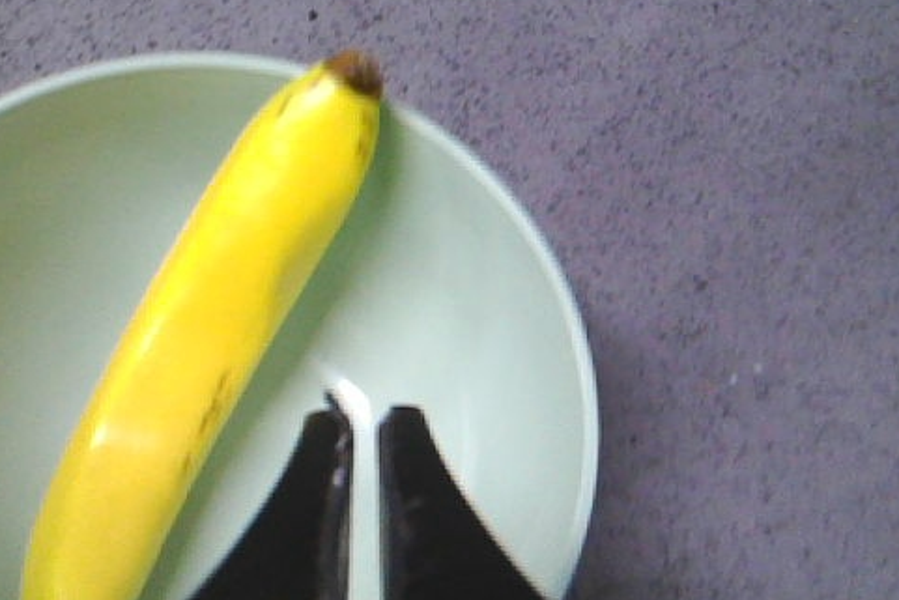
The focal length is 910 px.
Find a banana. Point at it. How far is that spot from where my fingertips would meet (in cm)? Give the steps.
Where the fingertips would meet: at (362, 474), depth: about 11.7 cm
Banana: at (271, 208), depth: about 24.7 cm
Ahead = object depth - fingertip depth = 24.7 - 11.7 = 13.0 cm
Right of the fingertips: about -2.4 cm
Down from the fingertips: about -3.6 cm
Straight-line distance = sqrt(ahead^2 + right^2 + down^2) = sqrt(13.0^2 + (-2.4)^2 + (-3.6)^2) = 13.7 cm
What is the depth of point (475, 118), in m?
0.384
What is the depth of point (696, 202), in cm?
37.4
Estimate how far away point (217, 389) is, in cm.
25.4
